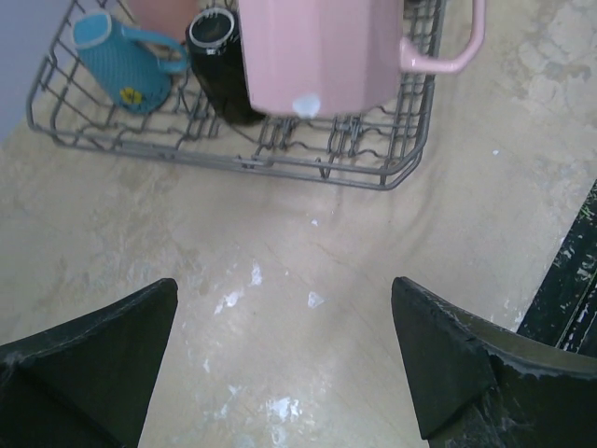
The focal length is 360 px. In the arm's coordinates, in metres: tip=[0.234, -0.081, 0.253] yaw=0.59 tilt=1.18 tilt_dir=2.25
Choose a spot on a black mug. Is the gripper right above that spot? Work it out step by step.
Black mug: at (220, 56)
Where the gripper would land: (343, 327)
Error right in the image ≈ -0.097 m
Error up in the image ≈ 0.250 m
Image right, in the arm's axes = (cos(yaw), sin(yaw)) = (cos(0.59), sin(0.59)) = (0.831, 0.556)
Image up, in the arm's axes = (-sin(yaw), cos(yaw)) = (-0.556, 0.831)
Move = error right × image right + error up × image up = -0.097 × (0.831, 0.556) + 0.250 × (-0.556, 0.831) = (-0.220, 0.154) m
Target = tip + move = (0.234, -0.081) + (-0.220, 0.154) = (0.014, 0.073) m
Length of the move = √((-0.220)² + 0.154²) = 0.269 m
Lined up (within 0.02 m)? 0.269 ≥ 0.02, so no
